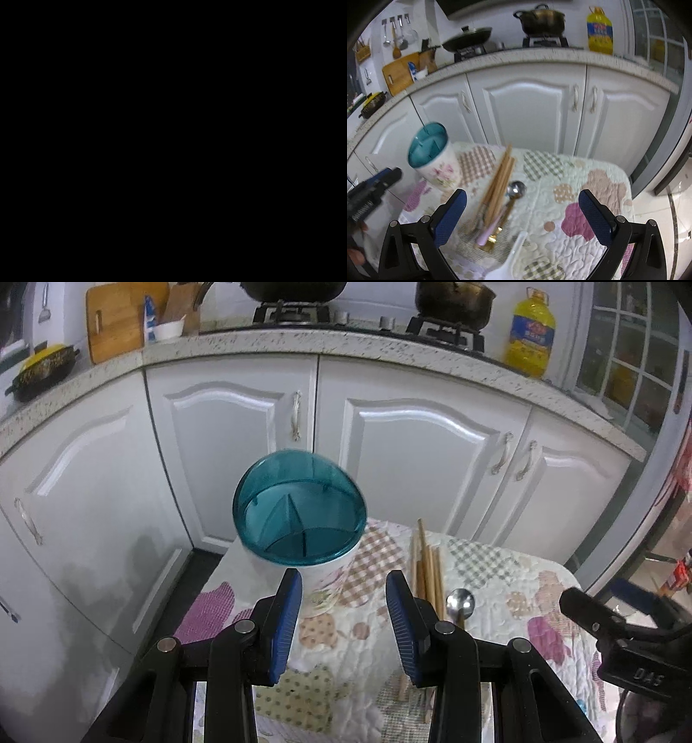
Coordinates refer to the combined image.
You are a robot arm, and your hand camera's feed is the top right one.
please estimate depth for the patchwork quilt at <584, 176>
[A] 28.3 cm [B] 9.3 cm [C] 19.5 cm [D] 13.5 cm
A
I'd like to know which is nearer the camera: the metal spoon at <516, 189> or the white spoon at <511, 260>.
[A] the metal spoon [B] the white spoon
B
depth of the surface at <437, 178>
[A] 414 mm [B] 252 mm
B
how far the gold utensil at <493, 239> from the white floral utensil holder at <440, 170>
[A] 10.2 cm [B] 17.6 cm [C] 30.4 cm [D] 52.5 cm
B
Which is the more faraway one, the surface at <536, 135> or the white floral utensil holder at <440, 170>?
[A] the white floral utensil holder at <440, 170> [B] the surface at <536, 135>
B
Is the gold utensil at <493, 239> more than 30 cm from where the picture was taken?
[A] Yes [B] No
B
